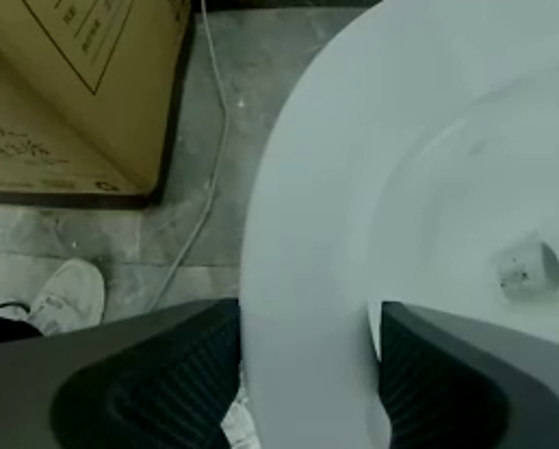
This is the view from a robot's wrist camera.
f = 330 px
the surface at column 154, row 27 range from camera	449 millimetres
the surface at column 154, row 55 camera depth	465 millimetres
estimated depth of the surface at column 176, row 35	549 millimetres
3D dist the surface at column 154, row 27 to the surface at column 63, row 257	420 millimetres
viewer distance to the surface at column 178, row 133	599 millimetres
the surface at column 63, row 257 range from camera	543 millimetres
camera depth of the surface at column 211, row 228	550 millimetres
